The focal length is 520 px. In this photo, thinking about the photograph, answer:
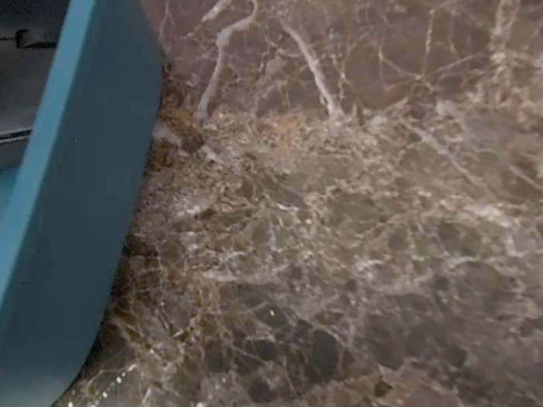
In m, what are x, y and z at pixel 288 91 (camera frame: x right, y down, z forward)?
(0.005, -0.033, 0.170)

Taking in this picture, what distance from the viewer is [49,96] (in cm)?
10.4

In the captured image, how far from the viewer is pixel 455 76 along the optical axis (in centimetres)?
16.2

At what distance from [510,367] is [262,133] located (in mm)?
93

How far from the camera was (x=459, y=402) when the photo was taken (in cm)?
13.6

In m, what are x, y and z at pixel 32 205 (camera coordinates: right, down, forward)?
(-0.046, 0.000, 0.098)

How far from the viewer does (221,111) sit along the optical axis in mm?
172

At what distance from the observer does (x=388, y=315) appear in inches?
5.70

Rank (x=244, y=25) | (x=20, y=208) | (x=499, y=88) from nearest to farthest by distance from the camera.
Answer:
(x=20, y=208)
(x=499, y=88)
(x=244, y=25)

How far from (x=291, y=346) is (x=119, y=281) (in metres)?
0.058

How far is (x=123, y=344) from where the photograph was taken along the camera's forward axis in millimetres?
155

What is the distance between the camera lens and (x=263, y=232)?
0.518 feet

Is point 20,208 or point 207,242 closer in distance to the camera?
point 20,208

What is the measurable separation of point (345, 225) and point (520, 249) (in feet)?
0.153

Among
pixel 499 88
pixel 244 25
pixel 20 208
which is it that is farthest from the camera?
pixel 244 25

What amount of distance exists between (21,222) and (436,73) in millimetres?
124

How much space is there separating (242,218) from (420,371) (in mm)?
65

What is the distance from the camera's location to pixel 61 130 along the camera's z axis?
10.3cm

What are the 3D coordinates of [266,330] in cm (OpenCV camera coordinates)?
(-0.2, 3.4, 14.9)

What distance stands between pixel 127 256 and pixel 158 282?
0.014 m

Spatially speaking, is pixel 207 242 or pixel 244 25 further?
pixel 244 25

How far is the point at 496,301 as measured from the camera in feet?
0.464
